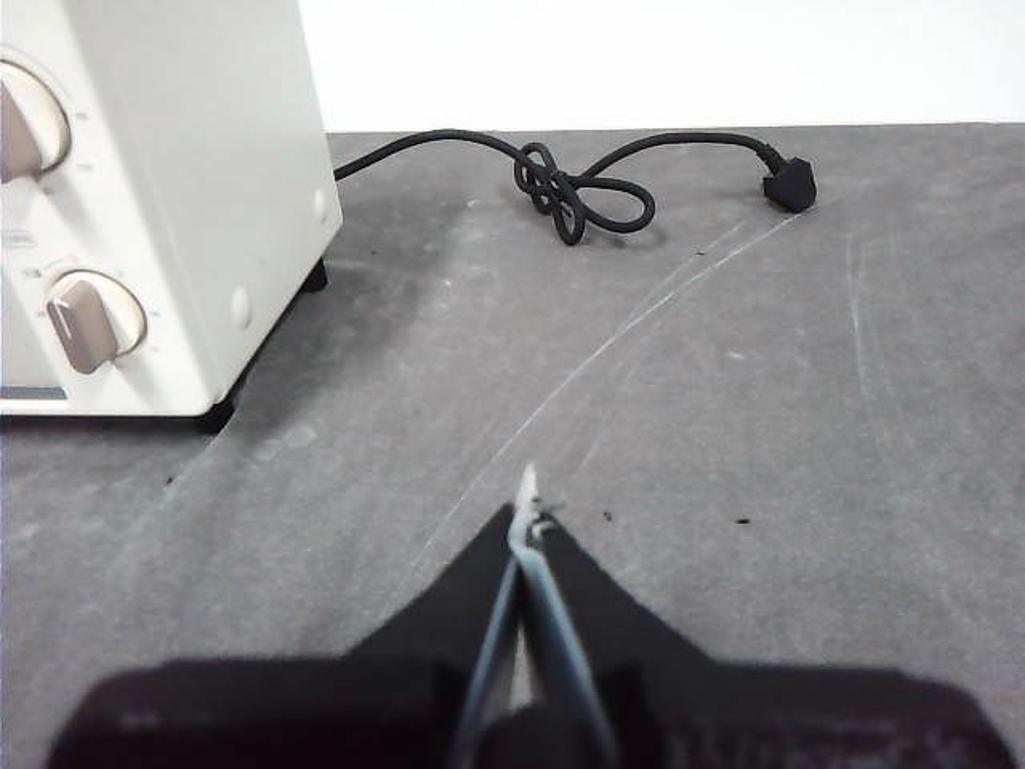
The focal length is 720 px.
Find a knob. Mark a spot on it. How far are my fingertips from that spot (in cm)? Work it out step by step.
Where the fingertips would meet: pixel (524, 521), depth ≈ 13.4 cm
Knob: pixel (98, 319), depth ≈ 27.2 cm
Forward = object depth - fingertip depth = 27.2 - 13.4 = 13.8 cm
Right of the fingertips ≈ -16.0 cm
Down from the fingertips ≈ -4.9 cm
Distance = √(forward² + right² + down²) = √(13.8² + (-16.0)² + (-4.9)²) = 21.7 cm
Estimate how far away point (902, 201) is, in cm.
53.2
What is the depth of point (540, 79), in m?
0.687
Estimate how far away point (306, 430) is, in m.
0.340
